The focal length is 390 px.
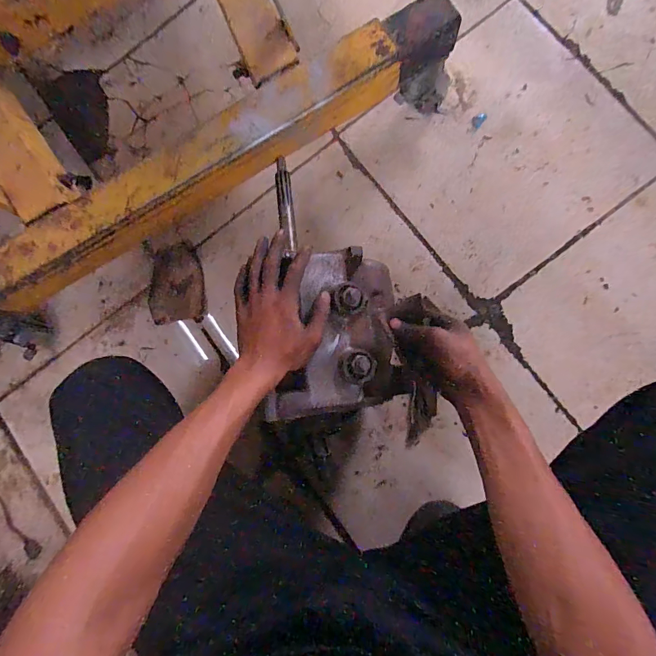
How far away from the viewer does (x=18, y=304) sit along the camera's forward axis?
1.879ft

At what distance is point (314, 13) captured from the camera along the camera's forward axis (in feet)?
2.276

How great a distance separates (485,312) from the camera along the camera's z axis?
0.646m

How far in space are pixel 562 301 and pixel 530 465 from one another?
15.61 inches

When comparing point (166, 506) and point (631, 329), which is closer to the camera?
point (166, 506)

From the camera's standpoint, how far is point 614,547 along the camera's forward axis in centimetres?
66.3

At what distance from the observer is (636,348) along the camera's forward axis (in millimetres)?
612

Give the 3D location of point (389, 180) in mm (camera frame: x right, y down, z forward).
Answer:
(110, -263, 685)

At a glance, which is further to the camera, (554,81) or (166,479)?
(554,81)

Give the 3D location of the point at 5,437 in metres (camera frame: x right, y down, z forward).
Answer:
(-0.598, 0.202, 0.706)

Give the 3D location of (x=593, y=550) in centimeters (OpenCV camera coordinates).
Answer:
(21.0, 17.5, 31.3)

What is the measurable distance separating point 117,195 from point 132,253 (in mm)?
183

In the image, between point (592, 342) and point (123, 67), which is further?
point (123, 67)

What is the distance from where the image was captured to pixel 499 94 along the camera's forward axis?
26.38 inches

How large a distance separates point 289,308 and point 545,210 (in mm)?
488

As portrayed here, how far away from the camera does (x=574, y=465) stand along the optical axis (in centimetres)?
73.2

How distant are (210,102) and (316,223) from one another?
32.0 cm

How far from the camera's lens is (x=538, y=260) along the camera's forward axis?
64.3 centimetres

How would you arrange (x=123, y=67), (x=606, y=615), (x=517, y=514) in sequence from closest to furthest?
(x=606, y=615) < (x=517, y=514) < (x=123, y=67)

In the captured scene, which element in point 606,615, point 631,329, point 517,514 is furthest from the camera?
point 631,329

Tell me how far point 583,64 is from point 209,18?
66.7 centimetres

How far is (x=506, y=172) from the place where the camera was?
66.0cm

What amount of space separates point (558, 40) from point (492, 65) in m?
0.115
